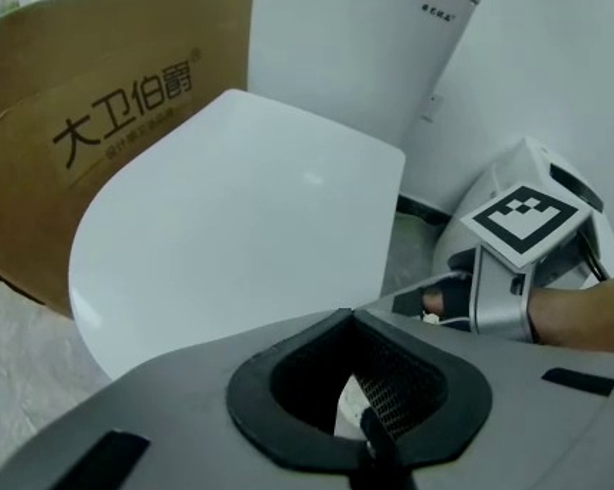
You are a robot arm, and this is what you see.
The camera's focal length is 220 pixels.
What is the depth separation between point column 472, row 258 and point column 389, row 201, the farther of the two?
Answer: 0.157 meters
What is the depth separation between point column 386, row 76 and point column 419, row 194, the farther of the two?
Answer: 0.470 meters
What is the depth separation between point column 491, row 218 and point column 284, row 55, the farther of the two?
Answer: 0.178 meters
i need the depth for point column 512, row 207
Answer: 0.104 meters
